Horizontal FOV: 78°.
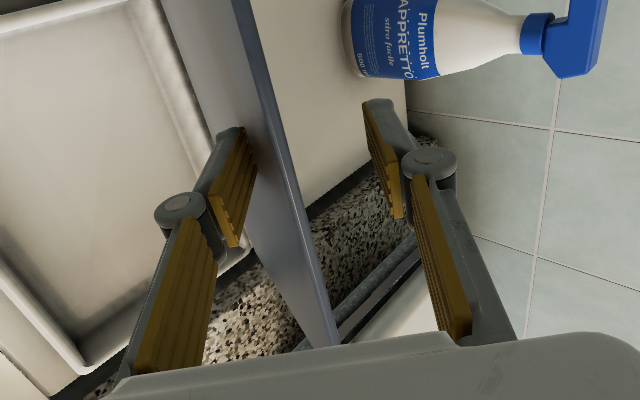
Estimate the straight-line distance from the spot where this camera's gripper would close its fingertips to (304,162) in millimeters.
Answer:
289

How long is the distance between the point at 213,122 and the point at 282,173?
142mm

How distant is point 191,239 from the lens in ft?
0.389

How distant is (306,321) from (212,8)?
19.0 cm

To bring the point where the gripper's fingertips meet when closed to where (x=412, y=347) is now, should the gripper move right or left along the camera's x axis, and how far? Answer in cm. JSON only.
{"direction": "right", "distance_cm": 1.9}

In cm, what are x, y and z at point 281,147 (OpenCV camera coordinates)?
(-1.4, -2.0, 14.8)

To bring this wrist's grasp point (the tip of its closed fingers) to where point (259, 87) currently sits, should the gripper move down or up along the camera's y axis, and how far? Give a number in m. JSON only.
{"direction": "up", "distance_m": 0.019}

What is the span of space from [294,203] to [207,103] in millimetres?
137

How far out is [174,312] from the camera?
9.6cm

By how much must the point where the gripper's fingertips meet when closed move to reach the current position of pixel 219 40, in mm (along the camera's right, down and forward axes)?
(-34, -44, -14)

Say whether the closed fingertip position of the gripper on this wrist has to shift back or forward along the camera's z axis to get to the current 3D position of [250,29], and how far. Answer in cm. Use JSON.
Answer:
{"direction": "back", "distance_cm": 4.5}

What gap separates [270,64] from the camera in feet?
1.280

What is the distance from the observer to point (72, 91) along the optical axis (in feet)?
0.905

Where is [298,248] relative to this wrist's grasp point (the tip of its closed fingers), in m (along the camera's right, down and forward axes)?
(-0.005, 0.042, 0.012)

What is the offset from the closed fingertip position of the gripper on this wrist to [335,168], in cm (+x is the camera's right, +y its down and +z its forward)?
(2.5, -2.1, 33.0)

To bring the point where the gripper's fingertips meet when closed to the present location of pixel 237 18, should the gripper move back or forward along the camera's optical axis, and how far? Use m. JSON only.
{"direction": "back", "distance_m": 0.048}

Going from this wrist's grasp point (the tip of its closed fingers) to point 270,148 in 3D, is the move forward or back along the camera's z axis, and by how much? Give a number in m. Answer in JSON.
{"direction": "back", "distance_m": 0.018}

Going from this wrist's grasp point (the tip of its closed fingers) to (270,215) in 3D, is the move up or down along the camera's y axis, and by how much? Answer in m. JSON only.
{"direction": "down", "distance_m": 0.028}

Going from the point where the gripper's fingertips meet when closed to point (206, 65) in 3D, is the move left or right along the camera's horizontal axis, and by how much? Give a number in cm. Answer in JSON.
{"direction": "left", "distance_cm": 5.4}

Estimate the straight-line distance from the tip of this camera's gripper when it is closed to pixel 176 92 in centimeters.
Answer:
18.3
